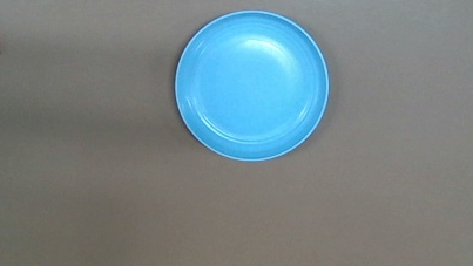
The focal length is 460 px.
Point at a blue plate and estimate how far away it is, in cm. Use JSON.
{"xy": [251, 79], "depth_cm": 60.2}
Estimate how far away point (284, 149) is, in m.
0.61
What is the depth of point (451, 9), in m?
0.58
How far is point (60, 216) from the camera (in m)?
0.66
